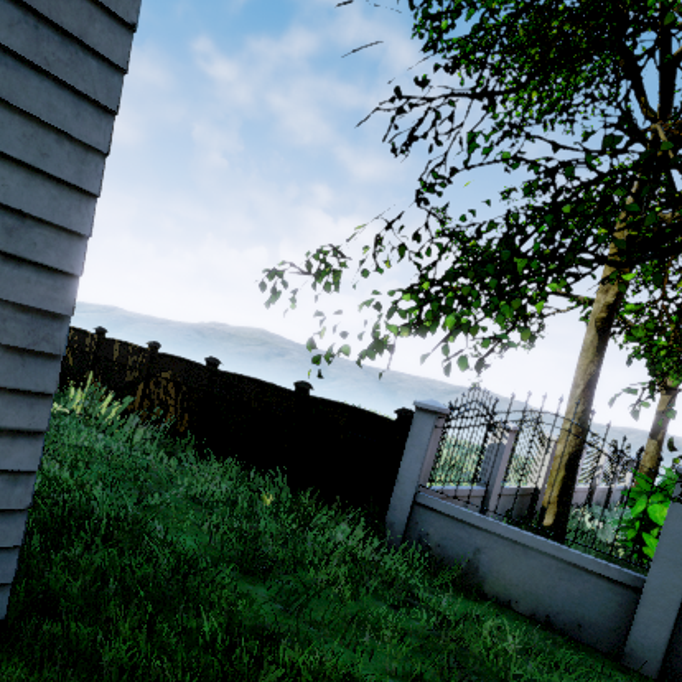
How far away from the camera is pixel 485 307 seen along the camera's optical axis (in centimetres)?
265

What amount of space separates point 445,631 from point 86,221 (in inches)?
198

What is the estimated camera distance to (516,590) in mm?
6686

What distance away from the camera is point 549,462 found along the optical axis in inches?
514

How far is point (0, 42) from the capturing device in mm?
2769

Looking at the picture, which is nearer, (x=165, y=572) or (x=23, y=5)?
(x=23, y=5)

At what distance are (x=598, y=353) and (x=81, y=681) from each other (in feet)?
39.0

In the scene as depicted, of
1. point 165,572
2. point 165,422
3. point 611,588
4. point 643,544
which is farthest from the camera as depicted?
point 643,544

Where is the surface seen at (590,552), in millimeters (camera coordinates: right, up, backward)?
(5506, -4788, -11709)

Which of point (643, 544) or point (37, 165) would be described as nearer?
point (37, 165)

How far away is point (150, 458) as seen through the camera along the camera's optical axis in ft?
30.3

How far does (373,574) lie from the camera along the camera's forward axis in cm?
638

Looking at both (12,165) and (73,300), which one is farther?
(73,300)

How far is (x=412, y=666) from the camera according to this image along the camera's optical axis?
14.0ft

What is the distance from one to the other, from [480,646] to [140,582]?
10.8ft

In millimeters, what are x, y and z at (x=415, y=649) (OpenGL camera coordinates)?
(676, -2823, -4521)

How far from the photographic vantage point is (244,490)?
8.16 m

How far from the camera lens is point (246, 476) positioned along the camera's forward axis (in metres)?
9.10

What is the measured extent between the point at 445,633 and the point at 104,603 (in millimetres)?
3393

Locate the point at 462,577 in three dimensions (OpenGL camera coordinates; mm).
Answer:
(1664, -3317, -7101)

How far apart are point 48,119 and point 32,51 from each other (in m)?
0.31

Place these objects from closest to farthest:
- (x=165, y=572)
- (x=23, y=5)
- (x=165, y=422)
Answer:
(x=23, y=5)
(x=165, y=572)
(x=165, y=422)

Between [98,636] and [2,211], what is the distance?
9.04 ft
